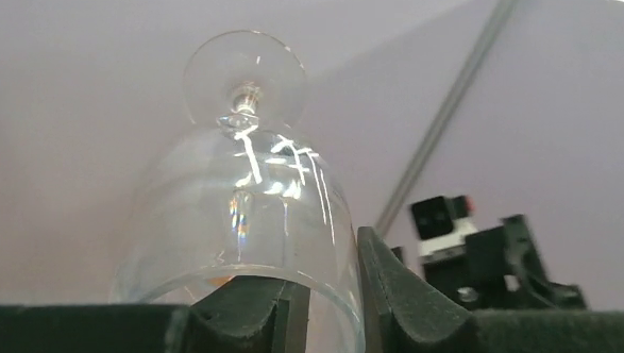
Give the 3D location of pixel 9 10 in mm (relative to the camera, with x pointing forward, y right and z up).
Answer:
(576, -371, 204)

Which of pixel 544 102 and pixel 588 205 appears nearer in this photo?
pixel 588 205

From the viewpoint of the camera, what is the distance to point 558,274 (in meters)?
0.840

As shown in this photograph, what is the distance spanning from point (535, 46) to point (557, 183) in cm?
30.2

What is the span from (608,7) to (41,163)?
1.026 m

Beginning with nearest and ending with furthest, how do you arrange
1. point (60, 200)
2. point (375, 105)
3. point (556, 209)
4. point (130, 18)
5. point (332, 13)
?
point (130, 18)
point (60, 200)
point (332, 13)
point (556, 209)
point (375, 105)

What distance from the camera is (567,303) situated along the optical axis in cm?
40.4

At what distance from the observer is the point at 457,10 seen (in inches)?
38.07

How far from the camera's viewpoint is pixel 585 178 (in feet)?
2.739

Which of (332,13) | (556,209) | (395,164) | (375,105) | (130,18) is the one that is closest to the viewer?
(130,18)

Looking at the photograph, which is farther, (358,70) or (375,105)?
(375,105)

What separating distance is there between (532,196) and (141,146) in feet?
2.439

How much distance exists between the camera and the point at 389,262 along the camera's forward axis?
10.7 centimetres

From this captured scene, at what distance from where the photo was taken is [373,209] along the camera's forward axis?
3.770ft

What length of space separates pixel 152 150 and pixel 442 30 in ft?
2.103

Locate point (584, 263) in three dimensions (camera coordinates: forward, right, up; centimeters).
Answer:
(81.5, 50.1, -16.0)

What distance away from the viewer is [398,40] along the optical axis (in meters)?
0.924

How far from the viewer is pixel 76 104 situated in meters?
0.671

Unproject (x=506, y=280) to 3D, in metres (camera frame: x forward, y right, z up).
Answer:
(0.383, 0.167, -0.089)

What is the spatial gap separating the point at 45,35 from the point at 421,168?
821mm

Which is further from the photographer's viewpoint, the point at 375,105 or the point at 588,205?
the point at 375,105

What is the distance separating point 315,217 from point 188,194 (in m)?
0.030

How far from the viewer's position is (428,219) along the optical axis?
17.92 inches
